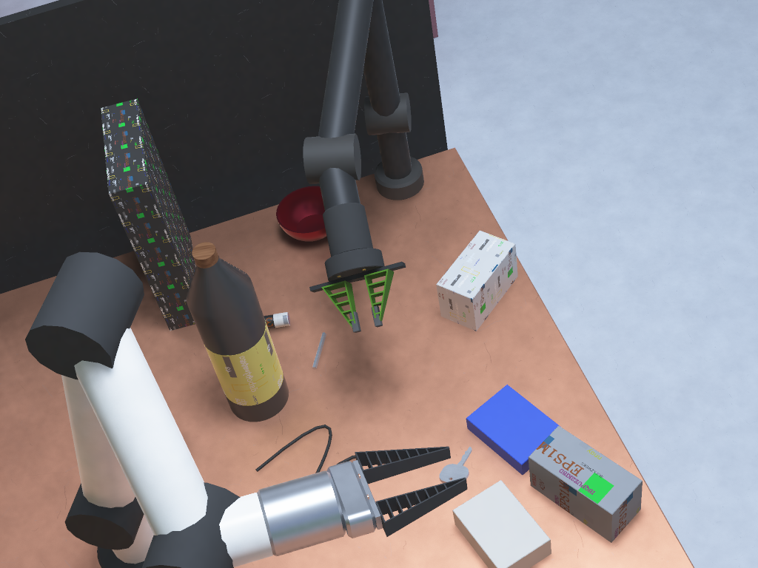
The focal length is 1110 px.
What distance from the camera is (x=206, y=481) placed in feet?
5.02

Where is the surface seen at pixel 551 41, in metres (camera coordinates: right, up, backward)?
(0.484, 0.679, -3.117)

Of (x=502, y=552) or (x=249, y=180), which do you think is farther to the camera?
(x=249, y=180)

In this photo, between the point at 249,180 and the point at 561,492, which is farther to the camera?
the point at 249,180

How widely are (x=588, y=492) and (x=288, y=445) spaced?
16.80 inches

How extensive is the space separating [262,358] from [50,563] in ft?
1.28

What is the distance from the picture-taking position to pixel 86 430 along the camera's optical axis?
3.867ft

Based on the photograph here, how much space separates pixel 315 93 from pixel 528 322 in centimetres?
54.2

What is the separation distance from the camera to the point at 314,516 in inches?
43.02

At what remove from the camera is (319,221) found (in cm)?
183.1

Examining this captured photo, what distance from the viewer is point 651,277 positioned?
2500 mm

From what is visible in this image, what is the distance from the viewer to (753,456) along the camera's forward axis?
2.17m

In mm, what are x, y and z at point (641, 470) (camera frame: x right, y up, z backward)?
(514, -366, -2180)

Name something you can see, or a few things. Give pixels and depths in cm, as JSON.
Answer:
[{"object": "key", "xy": [455, 470], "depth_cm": 114.8}, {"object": "box", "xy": [511, 427], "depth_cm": 148.5}]

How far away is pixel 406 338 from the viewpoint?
5.402ft

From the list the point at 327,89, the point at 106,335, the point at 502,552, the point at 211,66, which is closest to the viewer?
the point at 106,335

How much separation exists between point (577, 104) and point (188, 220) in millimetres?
1340

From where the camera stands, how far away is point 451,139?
290.5cm
